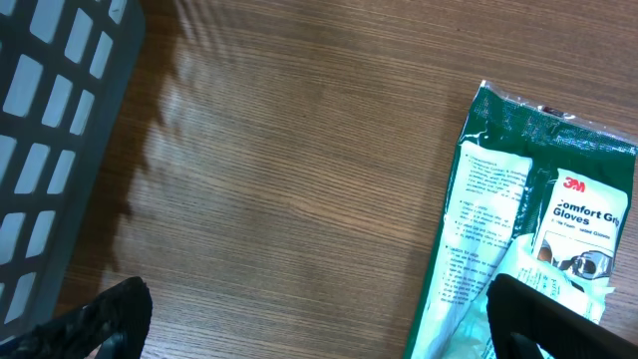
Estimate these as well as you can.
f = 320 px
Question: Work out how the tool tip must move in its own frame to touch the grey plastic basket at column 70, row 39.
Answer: left 5.0 inches / up 2.5 inches / forward 4.3 inches

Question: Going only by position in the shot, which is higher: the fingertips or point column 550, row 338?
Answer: the fingertips

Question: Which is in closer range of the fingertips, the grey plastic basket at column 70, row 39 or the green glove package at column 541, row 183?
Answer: the grey plastic basket

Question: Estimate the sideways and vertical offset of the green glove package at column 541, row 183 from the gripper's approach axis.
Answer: right 6.4 inches / down 1.3 inches

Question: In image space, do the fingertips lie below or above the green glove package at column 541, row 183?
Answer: below

